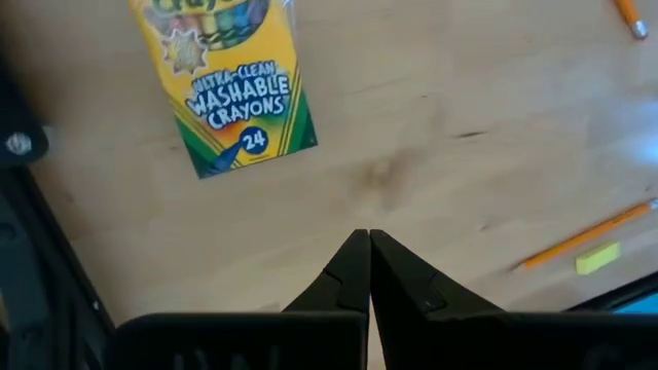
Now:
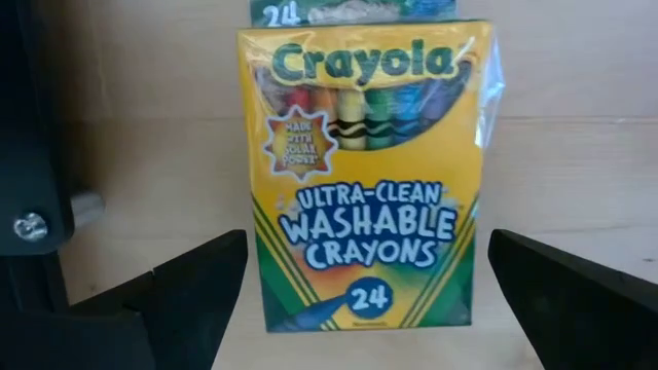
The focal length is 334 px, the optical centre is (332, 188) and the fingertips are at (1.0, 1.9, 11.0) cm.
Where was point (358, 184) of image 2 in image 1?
[226, 70]
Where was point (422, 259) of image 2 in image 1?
[276, 109]
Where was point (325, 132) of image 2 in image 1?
[197, 41]
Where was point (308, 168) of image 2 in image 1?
[194, 66]
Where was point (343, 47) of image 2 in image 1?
out of view
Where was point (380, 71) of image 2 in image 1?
[219, 0]
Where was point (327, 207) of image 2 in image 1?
[212, 88]
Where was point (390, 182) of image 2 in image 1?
[244, 65]
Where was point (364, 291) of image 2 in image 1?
[250, 136]
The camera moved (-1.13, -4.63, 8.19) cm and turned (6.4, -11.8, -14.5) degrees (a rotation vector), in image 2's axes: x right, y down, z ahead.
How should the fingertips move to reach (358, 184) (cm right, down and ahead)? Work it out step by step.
In image 1: (226, 70)
Lens distortion: small
With the camera's turn undone = (226, 70) rotated by (-6.4, 11.8, 14.5) degrees = (325, 101)
Parallax in y = 101 - 184 = -83 px
Pixels from centre = 101 - 188 = -87 px
Depth = (focal length * move down - pixels from centre * move ahead) / parallax = (334 * (-4.63) - (-87) * 8.19) / (-83) = (-1546.42 - (-712.53)) / (-83) = -833.89 / (-83) = 10.0 cm
Right of the camera = (x - centre x) * depth / focal length = (358 - 332) * 10.0 / 334 = 0.8 cm
Down from the camera = (y - centre y) * depth / focal length = (184 - 188) * 10.0 / 334 = -0.1 cm
From the fingertips = (right, down, depth) - fingertips = (0.8, -0.1, 10.0) - (1.0, 1.9, 11.0) = (-0.2, -2.0, -1.0) cm
Between the fingers? no
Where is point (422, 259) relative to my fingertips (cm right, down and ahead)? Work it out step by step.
In image 1: (276, 109)
Lens distortion: small
With the camera's turn undone = (276, 109) rotated by (-6.4, 11.8, 14.5) degrees = (361, 145)
Parallax in y = 145 - 259 = -114 px
Pixels from centre = 145 - 188 = -43 px
Depth = (focal length * move down - pixels from centre * move ahead) / parallax = (334 * (-4.63) - (-43) * 8.19) / (-114) = (-1546.42 - (-352.17)) / (-114) = -1194.25 / (-114) = 10.5 cm
Right of the camera = (x - centre x) * depth / focal length = (422 - 332) * 10.5 / 334 = 2.8 cm
Down from the camera = (y - centre y) * depth / focal length = (259 - 188) * 10.5 / 334 = 2.2 cm
From the fingertips = (right, down, depth) - fingertips = (2.8, 2.2, 10.5) - (1.0, 1.9, 11.0) = (1.8, 0.3, -0.5) cm
Between the fingers? yes
